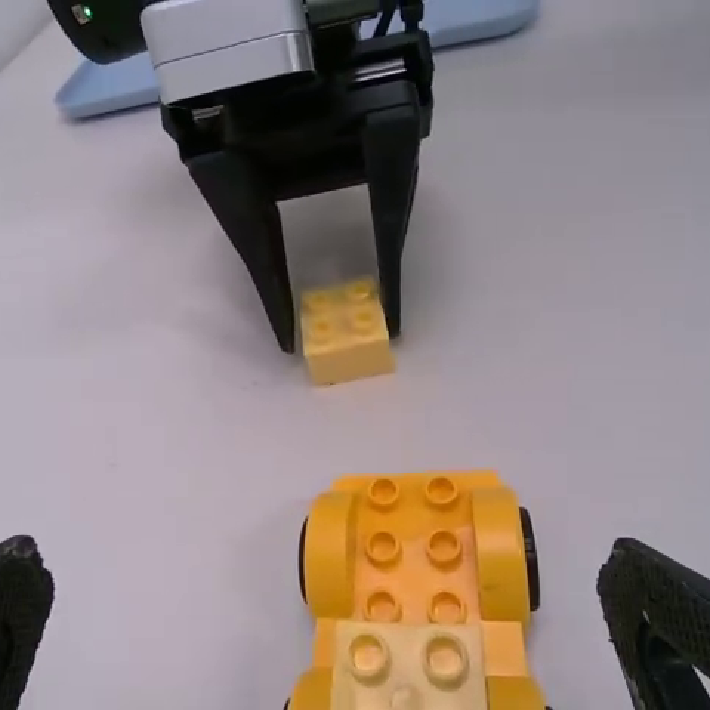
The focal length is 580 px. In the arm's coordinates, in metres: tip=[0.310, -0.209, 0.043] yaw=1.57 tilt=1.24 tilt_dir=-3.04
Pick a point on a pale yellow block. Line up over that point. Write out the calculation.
Pale yellow block: pixel (407, 670)
Going straight down, the gripper lands at: (375, 649)
Error right in the image ≈ 0.005 m
Error up in the image ≈ -0.004 m
Image right, in the arm's axes = (cos(yaw), sin(yaw)) = (cos(1.57), sin(1.57)) = (0.001, 1.000)
Image up, in the arm's axes = (-sin(yaw), cos(yaw)) = (-1.000, 0.001)
Move = error right × image right + error up × image up = 0.005 × (0.001, 1.000) + (-0.004) × (-1.000, 0.001) = (0.004, 0.005) m
New position = tip + move = (0.310, -0.209) + (0.004, 0.005) = (0.314, -0.204) m
Distance to move = √(0.004² + 0.005²) = 0.006 m
Lined up already (within 0.02 m)? 0.006 < 0.02, so yes
